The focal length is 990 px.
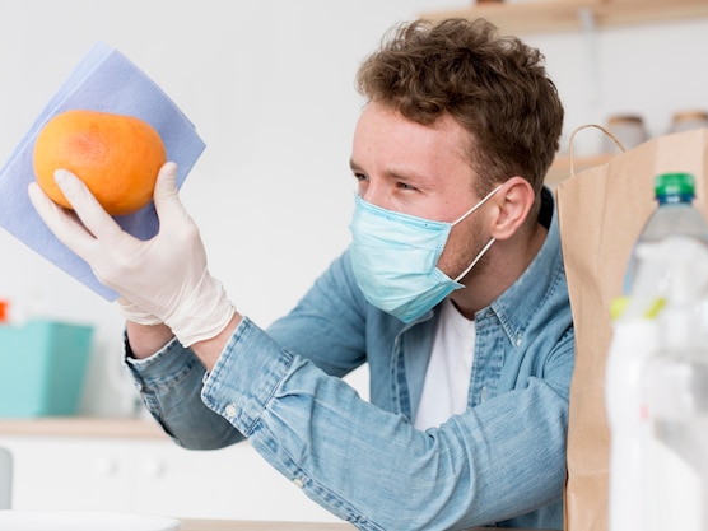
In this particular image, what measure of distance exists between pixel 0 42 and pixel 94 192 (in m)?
2.32

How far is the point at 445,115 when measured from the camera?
4.17ft

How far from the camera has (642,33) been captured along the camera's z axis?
2.55 meters

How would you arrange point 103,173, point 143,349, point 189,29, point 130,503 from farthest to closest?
point 189,29, point 130,503, point 143,349, point 103,173

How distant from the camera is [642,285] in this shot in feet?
2.00

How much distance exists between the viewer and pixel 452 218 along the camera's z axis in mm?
1281

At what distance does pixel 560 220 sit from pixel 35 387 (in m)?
1.98

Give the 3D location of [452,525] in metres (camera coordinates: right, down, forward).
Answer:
(0.10, 0.26, 1.01)

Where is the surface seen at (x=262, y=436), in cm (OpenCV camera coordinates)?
(-9, 16, 96)

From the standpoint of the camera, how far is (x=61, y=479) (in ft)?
8.00

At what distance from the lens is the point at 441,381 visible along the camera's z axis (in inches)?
55.8

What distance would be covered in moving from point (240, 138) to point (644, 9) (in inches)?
44.4

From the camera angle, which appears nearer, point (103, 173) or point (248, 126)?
point (103, 173)

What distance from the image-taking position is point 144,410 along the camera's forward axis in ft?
8.67

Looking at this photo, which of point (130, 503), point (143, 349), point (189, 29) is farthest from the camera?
point (189, 29)

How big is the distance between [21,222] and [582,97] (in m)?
1.90

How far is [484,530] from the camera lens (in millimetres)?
1105

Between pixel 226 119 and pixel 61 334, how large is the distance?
29.4 inches

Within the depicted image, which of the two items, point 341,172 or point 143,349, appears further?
point 341,172

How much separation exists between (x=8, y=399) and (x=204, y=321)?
178 centimetres

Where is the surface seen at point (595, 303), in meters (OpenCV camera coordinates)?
(0.20, 0.03, 0.83)

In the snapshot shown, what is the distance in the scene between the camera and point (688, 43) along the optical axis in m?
2.51
